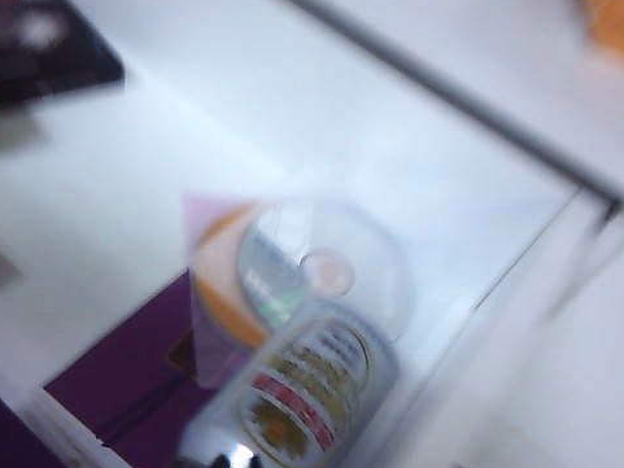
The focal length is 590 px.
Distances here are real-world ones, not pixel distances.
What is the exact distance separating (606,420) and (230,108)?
31.8cm

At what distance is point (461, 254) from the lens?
1.209 ft

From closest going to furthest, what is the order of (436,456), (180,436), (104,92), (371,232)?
1. (436,456)
2. (180,436)
3. (371,232)
4. (104,92)

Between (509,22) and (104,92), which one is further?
(104,92)

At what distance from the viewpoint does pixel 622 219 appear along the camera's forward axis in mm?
304

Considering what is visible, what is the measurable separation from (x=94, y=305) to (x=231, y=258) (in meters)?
0.086

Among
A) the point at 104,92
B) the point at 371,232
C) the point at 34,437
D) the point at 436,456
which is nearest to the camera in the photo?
the point at 436,456

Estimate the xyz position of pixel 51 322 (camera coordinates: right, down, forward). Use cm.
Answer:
(-13.9, 4.7, 31.1)

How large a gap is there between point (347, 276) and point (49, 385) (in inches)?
7.30

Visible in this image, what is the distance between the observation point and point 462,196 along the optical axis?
1.137 feet

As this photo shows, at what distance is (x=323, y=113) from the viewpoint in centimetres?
37.2

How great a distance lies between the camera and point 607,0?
1.075 ft

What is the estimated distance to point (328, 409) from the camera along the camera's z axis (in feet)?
0.848

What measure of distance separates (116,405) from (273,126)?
206 mm

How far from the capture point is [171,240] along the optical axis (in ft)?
1.214

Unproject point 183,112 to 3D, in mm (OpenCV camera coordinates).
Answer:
(-98, -93, 448)

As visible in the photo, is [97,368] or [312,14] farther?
[312,14]

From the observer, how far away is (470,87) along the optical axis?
0.311 metres

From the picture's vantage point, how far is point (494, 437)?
0.435 meters

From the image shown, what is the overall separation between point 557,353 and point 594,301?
0.048 meters

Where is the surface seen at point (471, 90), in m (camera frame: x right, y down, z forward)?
(0.083, -0.075, 0.311)

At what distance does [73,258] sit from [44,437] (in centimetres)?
10.7

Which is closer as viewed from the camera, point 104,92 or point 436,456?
point 436,456
